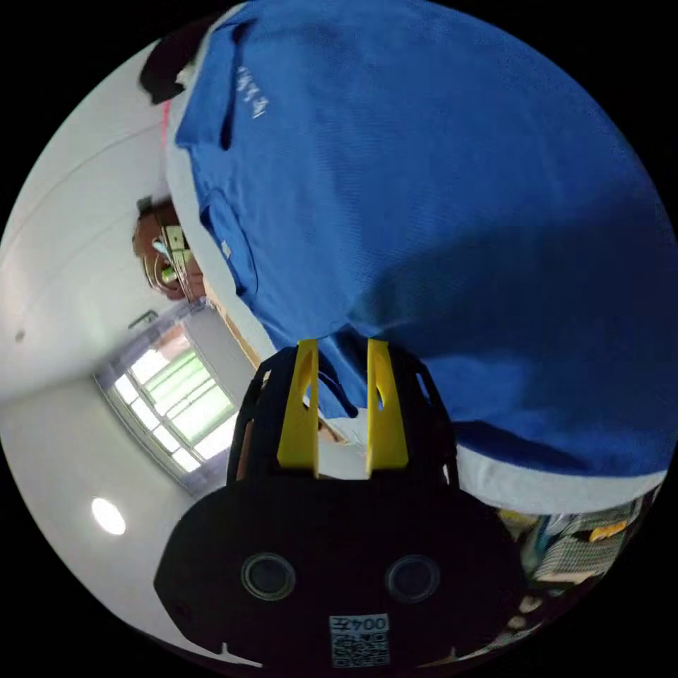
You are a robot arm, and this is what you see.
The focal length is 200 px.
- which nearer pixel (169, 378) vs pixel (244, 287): Pixel (244, 287).
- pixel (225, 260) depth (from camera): 0.31 m.
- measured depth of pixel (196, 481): 2.21 m.
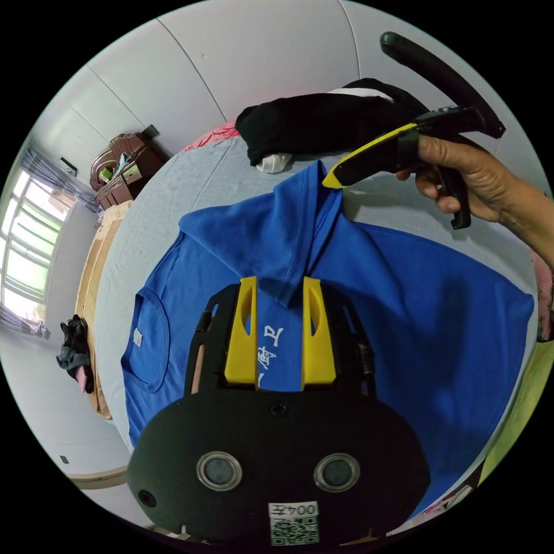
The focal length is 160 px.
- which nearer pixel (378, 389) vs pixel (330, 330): Pixel (330, 330).
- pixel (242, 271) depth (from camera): 0.18 m.
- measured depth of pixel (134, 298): 0.27 m.
